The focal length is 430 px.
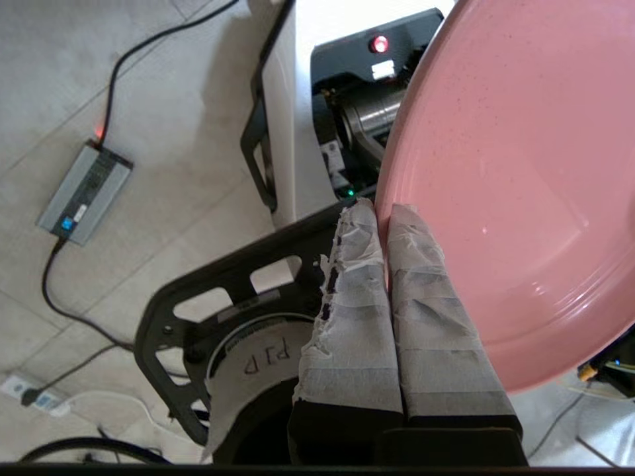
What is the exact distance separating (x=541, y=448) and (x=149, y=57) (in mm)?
2078

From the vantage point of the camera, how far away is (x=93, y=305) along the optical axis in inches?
42.11

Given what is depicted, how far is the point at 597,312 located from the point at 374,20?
665 mm

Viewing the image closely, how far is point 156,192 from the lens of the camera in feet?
3.264

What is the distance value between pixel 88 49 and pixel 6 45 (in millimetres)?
134

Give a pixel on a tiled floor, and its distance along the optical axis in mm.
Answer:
[1,80], 843 mm

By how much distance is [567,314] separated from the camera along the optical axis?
19.7 centimetres

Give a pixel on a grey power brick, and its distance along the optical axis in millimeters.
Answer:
(84,194), 917 millimeters

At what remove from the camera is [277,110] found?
0.761 metres

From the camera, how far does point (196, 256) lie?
1081 mm

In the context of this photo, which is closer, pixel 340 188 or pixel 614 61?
pixel 614 61

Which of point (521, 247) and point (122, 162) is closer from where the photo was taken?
point (521, 247)

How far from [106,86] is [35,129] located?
0.164 metres

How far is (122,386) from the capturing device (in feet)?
3.889

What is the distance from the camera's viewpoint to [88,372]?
1143 millimetres

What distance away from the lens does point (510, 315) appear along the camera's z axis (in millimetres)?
192

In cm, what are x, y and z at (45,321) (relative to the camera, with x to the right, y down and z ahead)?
(-64.4, 20.1, 105.8)

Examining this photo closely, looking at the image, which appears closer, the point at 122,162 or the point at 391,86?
the point at 391,86

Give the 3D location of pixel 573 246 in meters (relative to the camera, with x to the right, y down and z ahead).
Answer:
(0.120, 0.004, 0.192)
